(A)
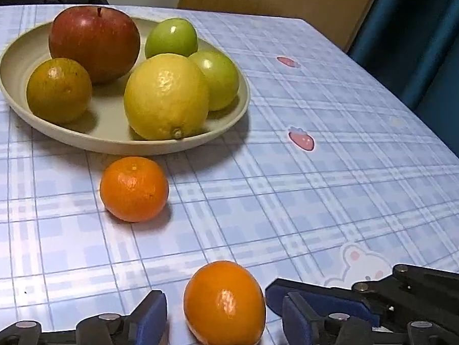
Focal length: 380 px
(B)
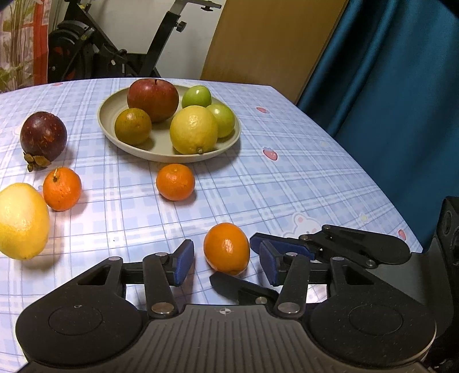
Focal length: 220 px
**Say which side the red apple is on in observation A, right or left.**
Left.

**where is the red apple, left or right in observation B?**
Left.

